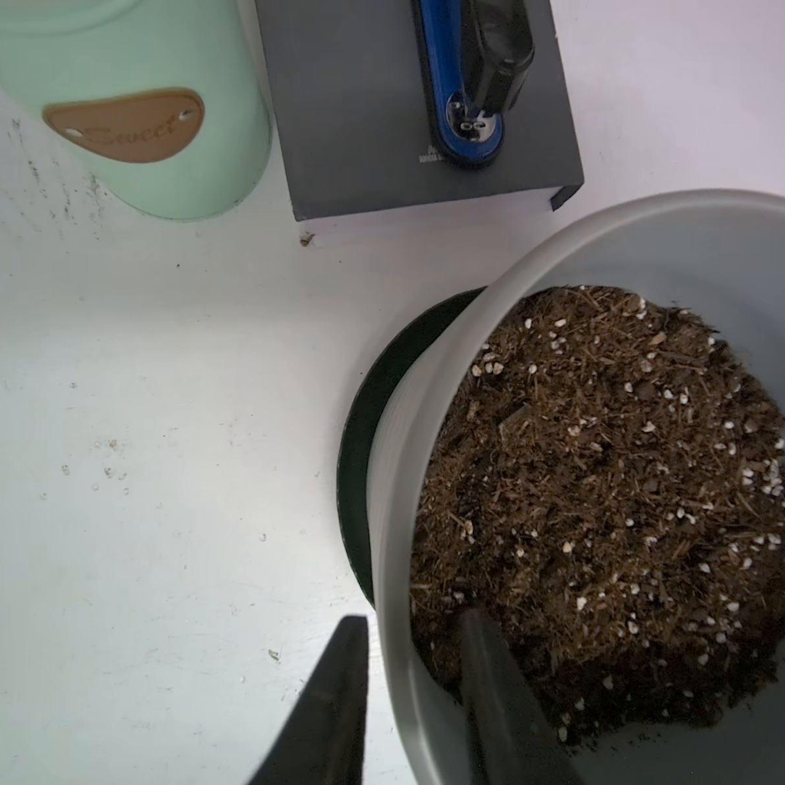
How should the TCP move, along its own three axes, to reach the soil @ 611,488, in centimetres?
right 8.2 centimetres; down 3.3 centimetres; forward 8.7 centimetres
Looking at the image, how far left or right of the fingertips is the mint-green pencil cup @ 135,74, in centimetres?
left 10.1 centimetres
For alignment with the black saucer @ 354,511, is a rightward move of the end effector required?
no
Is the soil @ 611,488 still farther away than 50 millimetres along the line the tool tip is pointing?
yes
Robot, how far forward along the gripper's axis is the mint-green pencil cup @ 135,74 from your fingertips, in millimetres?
125 millimetres
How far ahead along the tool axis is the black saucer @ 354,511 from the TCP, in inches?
5.4 inches
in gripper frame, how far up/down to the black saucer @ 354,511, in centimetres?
down 8.8 centimetres
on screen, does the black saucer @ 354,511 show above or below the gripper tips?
above
